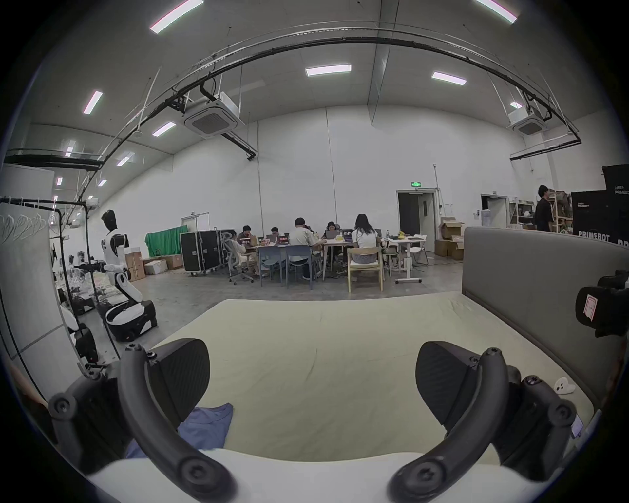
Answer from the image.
**Between the spot at (291, 99) and the spot at (299, 383), which is further from where the shot was taken?
A: the spot at (291, 99)
B: the spot at (299, 383)**
A

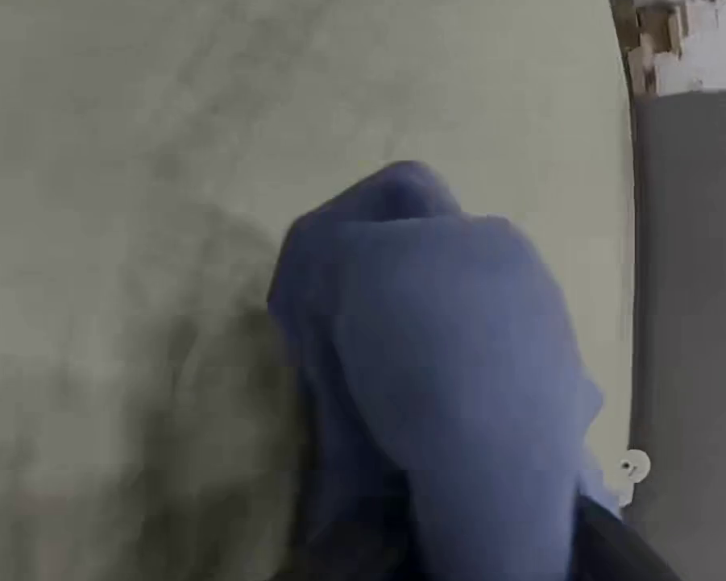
**Between the spot at (690, 305) and the spot at (699, 575), which is further from where the shot was taken?
A: the spot at (690, 305)
B: the spot at (699, 575)**
A

